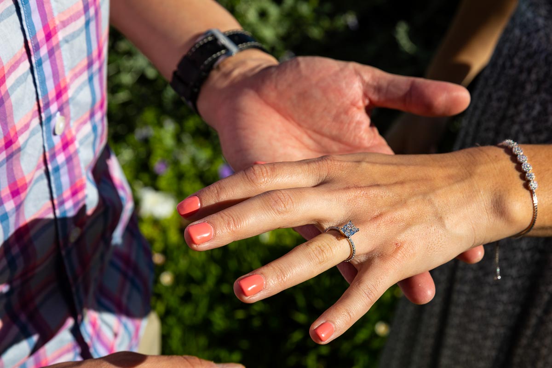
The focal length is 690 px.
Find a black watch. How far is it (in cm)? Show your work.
Location: (208, 60)
Endpoints: (175, 90), (243, 30)
Span in the image = sqrt((243 - 175)**2 + (90 - 30)**2) = 91 px
Real span ~ 5.6 cm
Distance = focal length * real span / span in the image = 690 * 5.6 / 91 = 42.5 cm
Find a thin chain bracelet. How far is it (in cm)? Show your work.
Location: (531, 188)
Endpoints: (499, 279), (516, 142)
Span in the image = sqrt((516 - 499)**2 + (279 - 142)**2) = 138 px
Real span ~ 7.0 cm
Distance = focal length * real span / span in the image = 690 * 7.0 / 138 = 35.0 cm
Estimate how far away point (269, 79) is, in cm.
41.0
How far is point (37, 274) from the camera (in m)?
0.349
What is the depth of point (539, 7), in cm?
40.7
